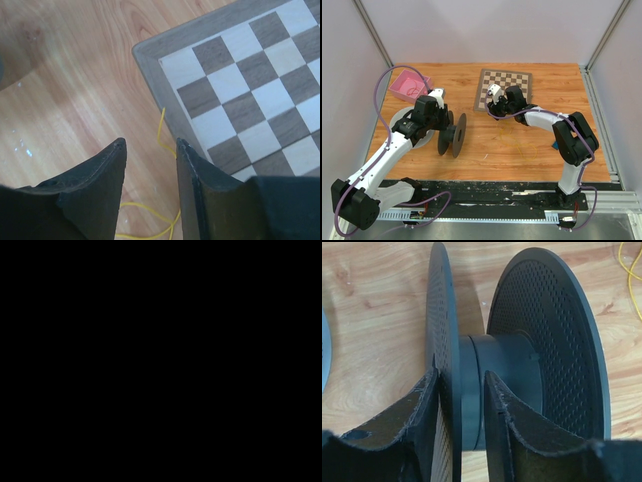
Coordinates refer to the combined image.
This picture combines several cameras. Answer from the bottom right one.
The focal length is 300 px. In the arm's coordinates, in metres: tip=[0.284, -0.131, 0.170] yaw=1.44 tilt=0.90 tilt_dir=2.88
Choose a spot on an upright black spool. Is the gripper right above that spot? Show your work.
Upright black spool: pixel (554, 332)
Going straight down, the gripper lands at: (436, 358)
Offset right in the picture ≈ 0.052 m
Offset up in the picture ≈ 0.023 m
Picture right, in the arm's axes = (cos(yaw), sin(yaw)) = (cos(1.44), sin(1.44)) = (0.130, 0.991)
Picture up, in the arm's axes = (-sin(yaw), cos(yaw)) = (-0.991, 0.130)
Move = offset right × picture right + offset up × picture up = 0.052 × (0.130, 0.991) + 0.023 × (-0.991, 0.130) = (-0.016, 0.055) m
New position = tip + move = (0.284, -0.131) + (-0.016, 0.055) = (0.268, -0.076) m
Distance to move = √((-0.016)² + 0.055²) = 0.057 m
Lined up (within 0.02 m)? 0.057 ≥ 0.02, so no
